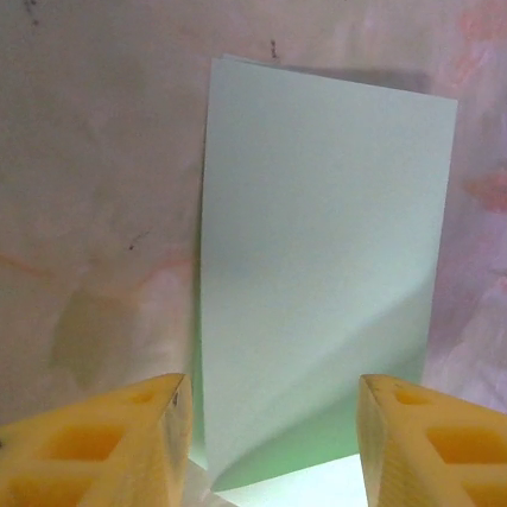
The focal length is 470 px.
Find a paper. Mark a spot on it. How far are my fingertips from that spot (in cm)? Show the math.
Where the fingertips would meet: pixel (273, 367), depth ~ 9.5 cm
Paper: pixel (324, 183), depth ~ 12.7 cm
Ahead = object depth - fingertip depth = 12.7 - 9.5 = 3.2 cm
Right of the fingertips ~ 1.4 cm
Down from the fingertips ~ -4.0 cm
Total distance = sqrt(ahead**2 + right**2 + down**2) = sqrt(3.2**2 + 1.4**2 + (-4.0)**2) = 5.3 cm
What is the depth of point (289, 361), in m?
0.13
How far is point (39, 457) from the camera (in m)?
0.06
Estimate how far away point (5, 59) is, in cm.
6.7
